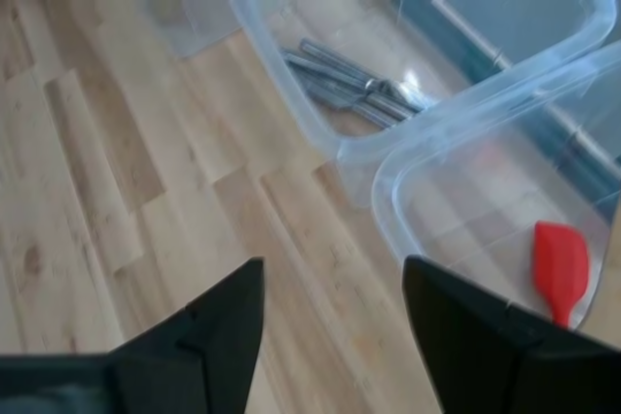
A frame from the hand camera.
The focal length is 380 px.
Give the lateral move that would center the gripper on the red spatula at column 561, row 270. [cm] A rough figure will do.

right 19 cm

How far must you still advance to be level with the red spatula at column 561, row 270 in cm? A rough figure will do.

16 cm

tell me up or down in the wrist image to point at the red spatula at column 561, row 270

down

